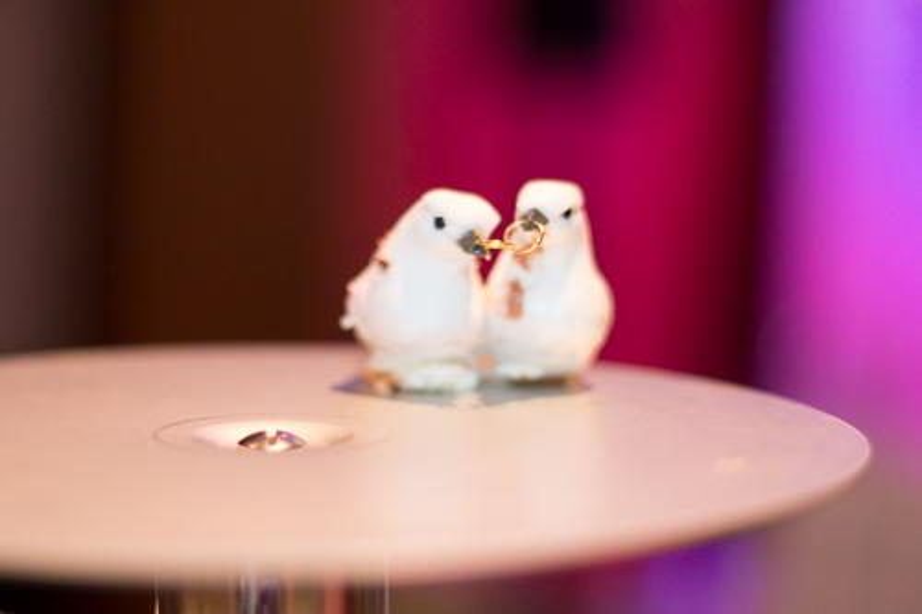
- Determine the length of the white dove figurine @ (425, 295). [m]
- 0.054 m
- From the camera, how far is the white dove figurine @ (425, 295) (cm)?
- 39.5 cm
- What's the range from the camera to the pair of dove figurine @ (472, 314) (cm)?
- 40.1 cm
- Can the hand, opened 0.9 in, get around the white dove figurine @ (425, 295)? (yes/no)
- no
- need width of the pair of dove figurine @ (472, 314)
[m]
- 0.072 m
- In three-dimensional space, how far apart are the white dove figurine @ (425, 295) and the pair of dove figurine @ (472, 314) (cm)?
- 1.5 cm
